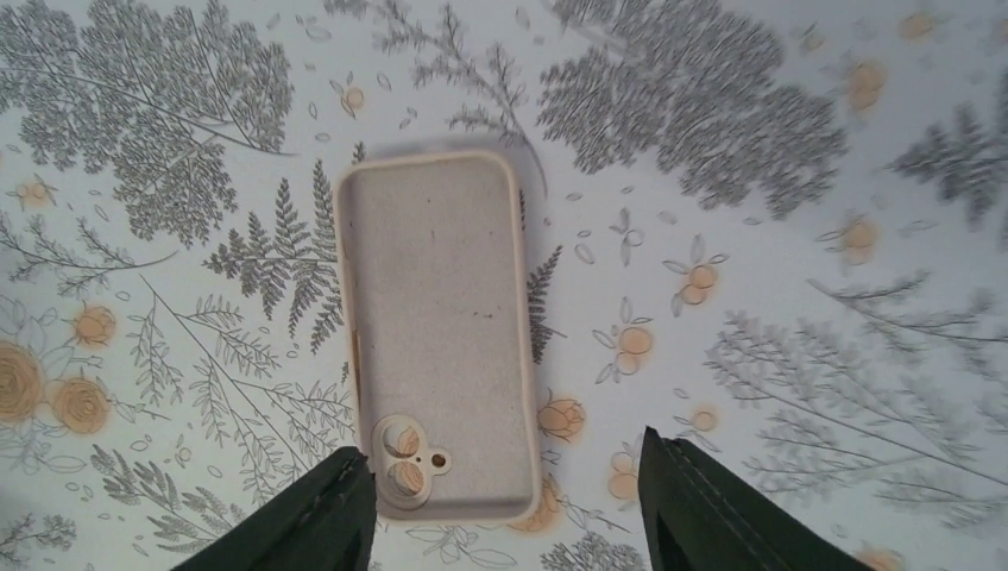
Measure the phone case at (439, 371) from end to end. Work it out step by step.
Real size ≈ 15.5 cm
Endpoints: (424, 155), (451, 521)
Size in the image = √((451 - 424)² + (521 - 155)²) = 367 px
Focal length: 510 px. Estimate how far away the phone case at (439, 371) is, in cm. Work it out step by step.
Depth = focal length · real size / size in the image = 510 · 15.5 / 367 = 21.5 cm
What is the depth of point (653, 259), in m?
0.21
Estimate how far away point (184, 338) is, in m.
0.23
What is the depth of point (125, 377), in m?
0.24
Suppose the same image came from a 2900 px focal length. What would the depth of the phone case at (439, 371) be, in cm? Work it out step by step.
Depth = focal length · real size / size in the image = 2900 · 15.5 / 367 = 122.5 cm
